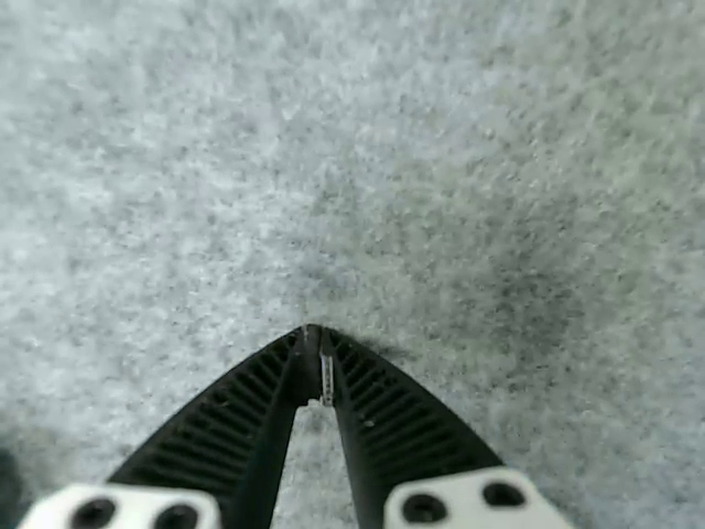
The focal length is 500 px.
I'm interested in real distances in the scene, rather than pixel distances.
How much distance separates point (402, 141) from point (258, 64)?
3.3cm

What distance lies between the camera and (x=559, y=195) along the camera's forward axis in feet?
0.363

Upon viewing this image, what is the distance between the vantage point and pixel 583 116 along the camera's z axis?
4.12 inches

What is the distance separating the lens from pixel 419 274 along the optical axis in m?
0.115

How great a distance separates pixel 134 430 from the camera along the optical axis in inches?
5.05

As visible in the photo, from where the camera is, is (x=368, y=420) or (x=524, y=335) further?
(x=524, y=335)

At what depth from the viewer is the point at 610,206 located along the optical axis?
0.367 feet

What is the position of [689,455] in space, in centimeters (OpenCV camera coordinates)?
(9.5, 5.4, 13.6)

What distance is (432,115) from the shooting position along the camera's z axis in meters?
0.103

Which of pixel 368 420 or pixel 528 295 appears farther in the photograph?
pixel 528 295

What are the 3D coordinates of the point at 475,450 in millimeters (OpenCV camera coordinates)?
(23, 32, 84)

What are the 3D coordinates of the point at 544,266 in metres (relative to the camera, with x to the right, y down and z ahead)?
(0.047, 0.002, 0.116)

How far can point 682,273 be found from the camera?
11.8 cm

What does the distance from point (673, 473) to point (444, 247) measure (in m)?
0.095

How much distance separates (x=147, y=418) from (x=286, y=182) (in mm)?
71

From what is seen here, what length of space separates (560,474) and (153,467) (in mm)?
108

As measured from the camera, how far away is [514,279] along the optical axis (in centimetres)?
11.7

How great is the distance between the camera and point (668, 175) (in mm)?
110

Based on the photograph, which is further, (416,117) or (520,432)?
(520,432)

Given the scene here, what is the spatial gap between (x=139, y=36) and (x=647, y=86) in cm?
10.2

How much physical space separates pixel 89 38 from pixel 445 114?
0.235 ft
